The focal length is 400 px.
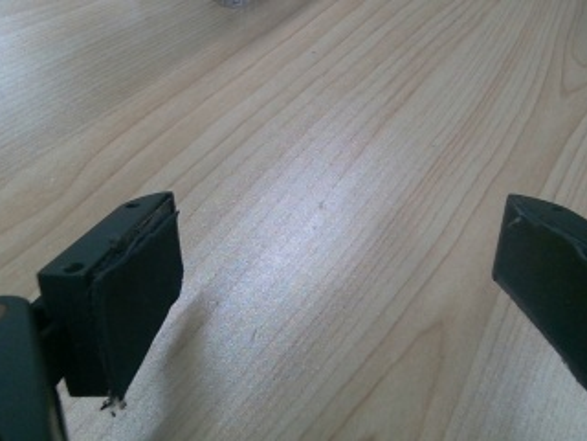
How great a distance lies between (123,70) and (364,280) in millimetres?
130

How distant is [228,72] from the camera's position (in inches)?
6.78

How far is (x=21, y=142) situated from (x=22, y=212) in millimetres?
30

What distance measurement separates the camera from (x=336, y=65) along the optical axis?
0.180 meters

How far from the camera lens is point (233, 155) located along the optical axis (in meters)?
0.149

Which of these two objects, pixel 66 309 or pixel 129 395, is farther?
pixel 129 395

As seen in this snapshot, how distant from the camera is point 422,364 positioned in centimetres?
11.4

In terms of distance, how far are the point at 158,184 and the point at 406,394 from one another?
0.104 meters

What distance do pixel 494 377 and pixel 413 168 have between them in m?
0.078

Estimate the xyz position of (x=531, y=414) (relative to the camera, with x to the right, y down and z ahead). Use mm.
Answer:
(67, 55, 109)

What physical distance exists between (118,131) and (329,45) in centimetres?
10.3

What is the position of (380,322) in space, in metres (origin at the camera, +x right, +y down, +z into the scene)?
(0.027, 0.031, 0.120)

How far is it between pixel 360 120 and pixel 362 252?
6.1cm

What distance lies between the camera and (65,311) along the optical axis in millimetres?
65

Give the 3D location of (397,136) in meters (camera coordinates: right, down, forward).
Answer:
(0.042, -0.034, 0.160)

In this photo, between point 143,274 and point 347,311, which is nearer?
point 143,274

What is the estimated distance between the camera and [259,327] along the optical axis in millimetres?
117

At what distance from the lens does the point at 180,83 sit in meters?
0.167

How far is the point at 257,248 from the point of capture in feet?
0.428

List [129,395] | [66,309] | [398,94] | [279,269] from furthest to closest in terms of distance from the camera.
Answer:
1. [398,94]
2. [279,269]
3. [129,395]
4. [66,309]

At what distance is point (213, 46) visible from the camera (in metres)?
0.180

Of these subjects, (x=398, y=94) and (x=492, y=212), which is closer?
(x=492, y=212)

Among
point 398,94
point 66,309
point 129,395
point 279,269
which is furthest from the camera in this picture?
point 398,94
